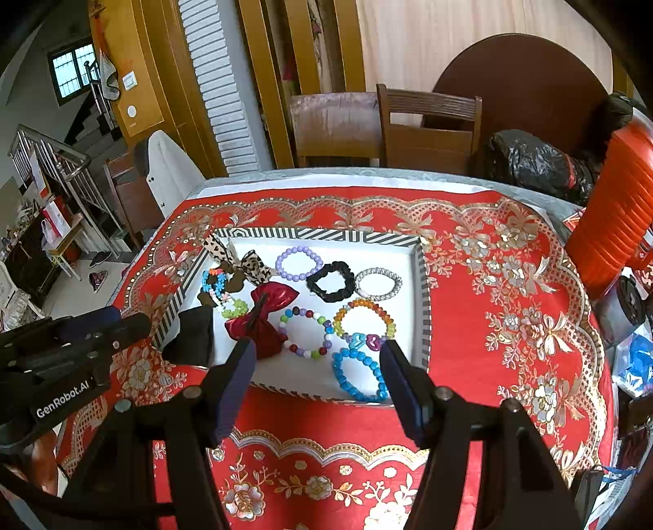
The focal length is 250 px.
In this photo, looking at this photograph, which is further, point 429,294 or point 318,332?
point 318,332

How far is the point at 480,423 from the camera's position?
61 millimetres

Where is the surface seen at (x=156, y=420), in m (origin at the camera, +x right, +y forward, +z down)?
(-0.054, 0.062, 0.049)

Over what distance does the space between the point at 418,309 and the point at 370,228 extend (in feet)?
0.565

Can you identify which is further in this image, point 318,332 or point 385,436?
point 318,332

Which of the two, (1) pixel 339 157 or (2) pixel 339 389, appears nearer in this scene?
(2) pixel 339 389

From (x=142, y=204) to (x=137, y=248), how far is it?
277 mm

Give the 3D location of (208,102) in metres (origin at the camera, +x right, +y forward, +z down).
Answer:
(-0.475, 0.834, -0.785)

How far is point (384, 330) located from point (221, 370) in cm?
22.7

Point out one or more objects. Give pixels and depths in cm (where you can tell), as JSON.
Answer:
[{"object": "purple bead bracelet", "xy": [297, 263]}, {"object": "leopard bow", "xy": [249, 265], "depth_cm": 32.8}, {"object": "red satin bow", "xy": [265, 314], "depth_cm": 30.8}, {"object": "blue bead bracelet", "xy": [359, 374]}, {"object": "orange ribbed container", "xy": [620, 203]}, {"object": "black scrunchie", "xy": [330, 281], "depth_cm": 34.0}]

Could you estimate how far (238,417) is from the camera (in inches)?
9.37

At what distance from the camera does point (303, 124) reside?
2.814 feet

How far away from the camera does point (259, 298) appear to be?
0.320 metres

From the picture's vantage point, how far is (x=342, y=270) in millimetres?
337

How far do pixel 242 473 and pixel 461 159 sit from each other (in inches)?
41.38

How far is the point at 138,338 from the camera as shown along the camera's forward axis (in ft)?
0.443

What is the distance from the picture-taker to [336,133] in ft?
2.787

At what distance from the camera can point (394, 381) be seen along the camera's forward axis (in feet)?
0.320
